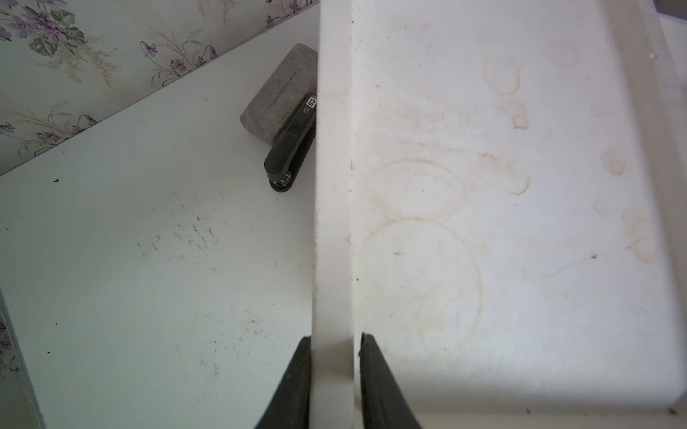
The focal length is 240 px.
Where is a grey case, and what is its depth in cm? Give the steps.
Position in the image: (292, 81)
Edge pixels: (267, 79), (299, 104)
Span in pixels = sqrt((299 - 267)^2 + (104 - 79)^2) = 41 px
Actual span ≈ 6.5 cm
Depth = focal length * actual span / span in pixels = 240 * 6.5 / 41 = 38.0 cm
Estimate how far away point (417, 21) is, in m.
0.141
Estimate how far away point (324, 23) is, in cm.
10.9
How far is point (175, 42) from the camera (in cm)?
39.7
